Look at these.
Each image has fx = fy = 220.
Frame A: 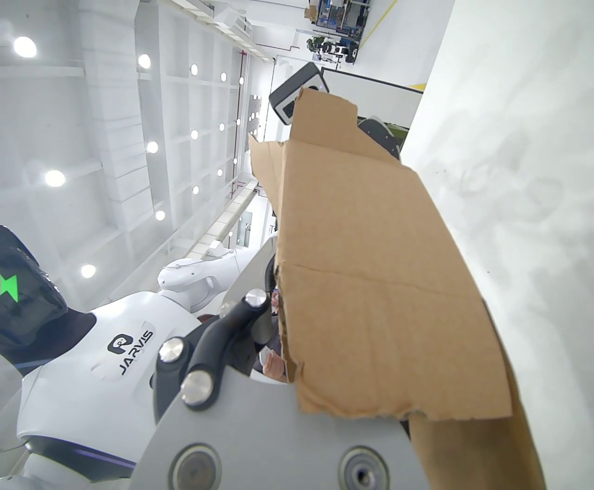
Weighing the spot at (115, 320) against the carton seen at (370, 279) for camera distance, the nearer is the carton seen at (370, 279).
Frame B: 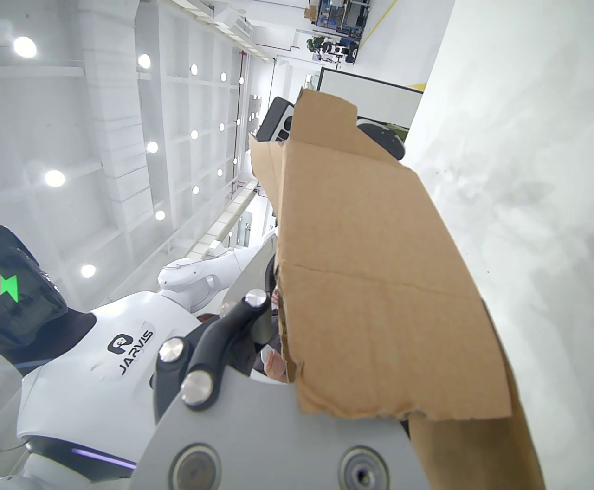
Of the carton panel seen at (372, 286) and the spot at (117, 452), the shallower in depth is the carton panel seen at (372, 286).
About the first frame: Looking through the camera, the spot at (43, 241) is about 3.34 metres away.
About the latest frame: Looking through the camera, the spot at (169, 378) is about 0.06 metres away.
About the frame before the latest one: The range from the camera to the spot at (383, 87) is 1.38 metres.
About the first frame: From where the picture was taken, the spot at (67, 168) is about 3.59 metres away.
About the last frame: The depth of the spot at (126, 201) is 4.52 metres.
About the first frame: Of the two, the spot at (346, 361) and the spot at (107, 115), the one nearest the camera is the spot at (346, 361).
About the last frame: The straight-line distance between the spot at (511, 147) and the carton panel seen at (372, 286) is 0.32 metres.
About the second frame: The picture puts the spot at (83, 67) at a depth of 3.33 metres.
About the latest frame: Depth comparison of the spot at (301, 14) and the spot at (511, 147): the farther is the spot at (301, 14).
